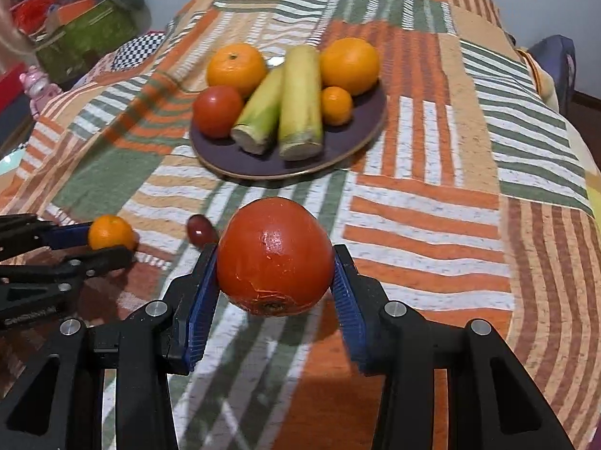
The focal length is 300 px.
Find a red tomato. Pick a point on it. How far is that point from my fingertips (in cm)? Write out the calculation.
Where the fingertips would meet: at (274, 263), depth ≈ 12.9 cm
Red tomato: at (275, 256), depth ≈ 9.2 cm
Ahead = object depth - fingertip depth = 9.2 - 12.9 = -3.7 cm
Right of the fingertips ≈ 0.0 cm
Down from the fingertips ≈ -1.3 cm
Straight-line distance = √(ahead² + right² + down²) = √((-3.7)² + 0.0² + (-1.3)²) = 3.9 cm
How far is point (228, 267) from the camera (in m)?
0.099
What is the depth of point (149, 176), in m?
0.274
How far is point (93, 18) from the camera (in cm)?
113.0
